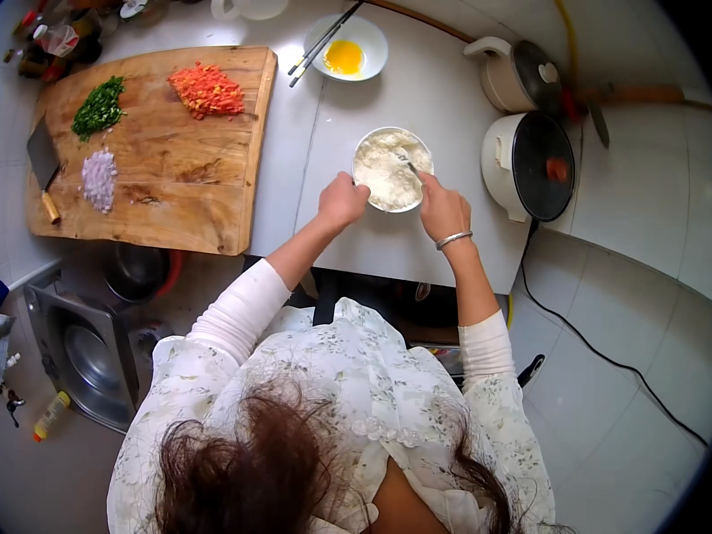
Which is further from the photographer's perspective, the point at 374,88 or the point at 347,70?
the point at 374,88

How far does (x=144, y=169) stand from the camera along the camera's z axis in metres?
0.379

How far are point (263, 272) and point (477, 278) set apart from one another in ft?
0.937

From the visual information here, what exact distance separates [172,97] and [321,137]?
11.87 inches

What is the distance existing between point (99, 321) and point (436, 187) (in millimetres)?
739

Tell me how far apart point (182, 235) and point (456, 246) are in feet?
1.540

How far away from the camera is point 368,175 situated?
1.480ft

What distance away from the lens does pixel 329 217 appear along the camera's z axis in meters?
0.364

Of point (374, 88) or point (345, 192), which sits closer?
point (345, 192)

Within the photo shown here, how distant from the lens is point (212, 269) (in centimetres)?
119.7

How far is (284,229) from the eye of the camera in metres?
0.517

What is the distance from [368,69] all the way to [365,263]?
0.382 meters

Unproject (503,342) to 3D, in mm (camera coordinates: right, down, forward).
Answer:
(214, 107, 343)

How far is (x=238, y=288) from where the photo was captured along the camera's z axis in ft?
1.032

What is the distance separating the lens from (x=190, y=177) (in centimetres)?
40.9

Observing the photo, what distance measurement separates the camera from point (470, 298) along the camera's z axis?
0.353 metres

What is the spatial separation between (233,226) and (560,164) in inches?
25.74

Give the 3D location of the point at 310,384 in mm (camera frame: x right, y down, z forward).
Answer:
(-35, 96, 207)

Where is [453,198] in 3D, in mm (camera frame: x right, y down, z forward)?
(144, -100, 378)

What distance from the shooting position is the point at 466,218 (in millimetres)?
380
